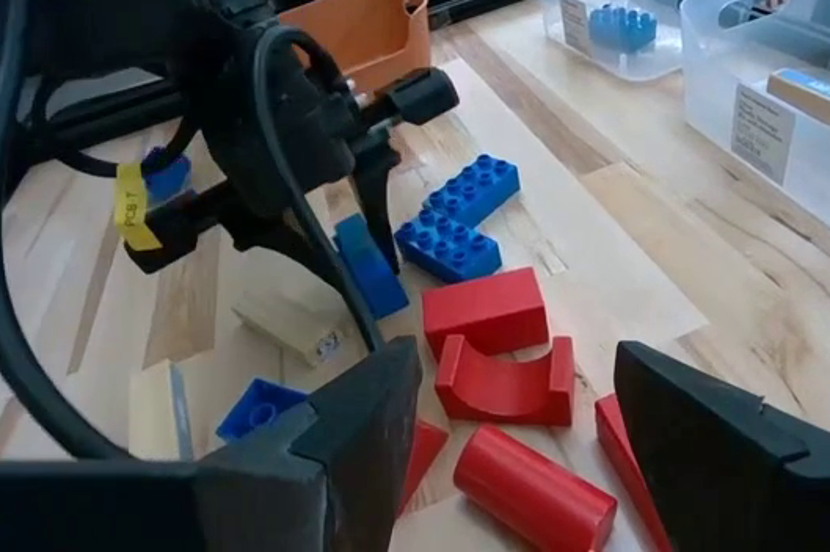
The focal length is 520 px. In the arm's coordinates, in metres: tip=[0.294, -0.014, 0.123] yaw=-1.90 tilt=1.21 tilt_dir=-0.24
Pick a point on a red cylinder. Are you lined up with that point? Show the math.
Red cylinder: at (532, 494)
Going straight down, the gripper lands at: (573, 545)
Error right in the picture ≈ -0.012 m
Error up in the picture ≈ 0.018 m
Picture right, in the arm's axes = (cos(yaw), sin(yaw)) = (cos(-1.90), sin(-1.90)) = (-0.323, -0.946)
Picture up, in the arm's axes = (-sin(yaw), cos(yaw)) = (0.946, -0.323)
Move = error right × picture right + error up × picture up = -0.012 × (-0.323, -0.946) + 0.018 × (0.946, -0.323) = (0.021, 0.006) m
New position = tip + move = (0.294, -0.014) + (0.021, 0.006) = (0.315, -0.008) m
Distance to move = √(0.021² + 0.006²) = 0.022 m
Lined up (within 0.02 m)? 0.022 ≥ 0.02, so no
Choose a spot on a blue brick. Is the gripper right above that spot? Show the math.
Blue brick: at (444, 246)
Going straight down, the gripper lands at: (573, 545)
Error right in the picture ≈ -0.054 m
Error up in the picture ≈ 0.173 m
Picture right, in the arm's axes = (cos(yaw), sin(yaw)) = (cos(-1.90), sin(-1.90)) = (-0.323, -0.946)
Picture up, in the arm's axes = (-sin(yaw), cos(yaw)) = (0.946, -0.323)
Move = error right × picture right + error up × picture up = -0.054 × (-0.323, -0.946) + 0.173 × (0.946, -0.323) = (0.181, -0.005) m
New position = tip + move = (0.294, -0.014) + (0.181, -0.005) = (0.475, -0.019) m
Distance to move = √(0.181² + (-0.005)²) = 0.181 m
Lined up (within 0.02 m)? 0.181 ≥ 0.02, so no
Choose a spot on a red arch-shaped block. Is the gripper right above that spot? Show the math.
Red arch-shaped block: at (493, 389)
Going straight down, the gripper lands at: (573, 545)
Error right in the picture ≈ -0.029 m
Error up in the picture ≈ 0.076 m
Picture right, in the arm's axes = (cos(yaw), sin(yaw)) = (cos(-1.90), sin(-1.90)) = (-0.323, -0.946)
Picture up, in the arm's axes = (-sin(yaw), cos(yaw)) = (0.946, -0.323)
Move = error right × picture right + error up × picture up = -0.029 × (-0.323, -0.946) + 0.076 × (0.946, -0.323) = (0.081, 0.003) m
New position = tip + move = (0.294, -0.014) + (0.081, 0.003) = (0.375, -0.011) m
Distance to move = √(0.081² + 0.003²) = 0.081 m
Lined up (within 0.02 m)? 0.081 ≥ 0.02, so no
